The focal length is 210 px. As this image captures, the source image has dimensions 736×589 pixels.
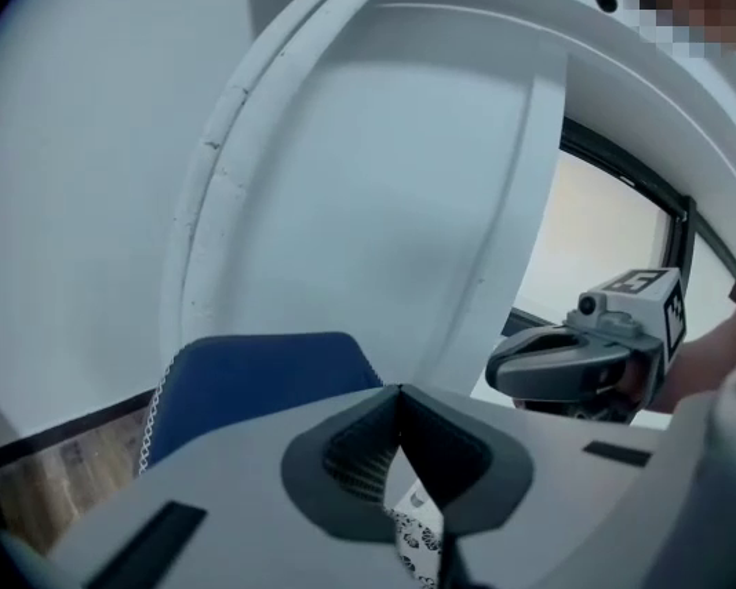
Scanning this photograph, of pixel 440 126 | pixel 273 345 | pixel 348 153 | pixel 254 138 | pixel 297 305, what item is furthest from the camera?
pixel 297 305

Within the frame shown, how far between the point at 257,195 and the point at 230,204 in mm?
287

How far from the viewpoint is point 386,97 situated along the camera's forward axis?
0.434 metres

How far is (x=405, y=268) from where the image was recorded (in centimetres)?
47.6

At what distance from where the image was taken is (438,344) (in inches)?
18.15

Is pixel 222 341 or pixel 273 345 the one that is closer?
pixel 222 341

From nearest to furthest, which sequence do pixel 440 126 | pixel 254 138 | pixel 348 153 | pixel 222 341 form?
pixel 222 341 → pixel 254 138 → pixel 440 126 → pixel 348 153

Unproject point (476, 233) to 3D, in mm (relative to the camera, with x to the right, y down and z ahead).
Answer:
(238, -134, 410)

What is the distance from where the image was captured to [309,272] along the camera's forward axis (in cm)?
56.7

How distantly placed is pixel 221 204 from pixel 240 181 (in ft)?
0.201

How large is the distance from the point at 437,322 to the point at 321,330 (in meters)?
0.311

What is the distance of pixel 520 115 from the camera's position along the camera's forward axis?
0.323 m

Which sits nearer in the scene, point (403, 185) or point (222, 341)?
point (222, 341)

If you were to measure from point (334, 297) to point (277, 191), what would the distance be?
1.223ft

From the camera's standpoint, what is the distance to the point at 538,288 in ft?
2.055

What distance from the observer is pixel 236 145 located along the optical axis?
1.067 feet

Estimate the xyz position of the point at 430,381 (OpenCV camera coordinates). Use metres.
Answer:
(0.149, 0.215, 0.475)

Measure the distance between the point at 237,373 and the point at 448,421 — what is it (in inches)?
9.71

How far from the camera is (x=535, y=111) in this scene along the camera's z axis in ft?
0.969

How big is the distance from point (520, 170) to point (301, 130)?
62.2cm

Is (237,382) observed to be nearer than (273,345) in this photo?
Yes

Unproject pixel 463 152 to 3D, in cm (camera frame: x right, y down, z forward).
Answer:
(21.8, -33.5, 39.3)

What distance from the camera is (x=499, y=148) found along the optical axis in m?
0.362
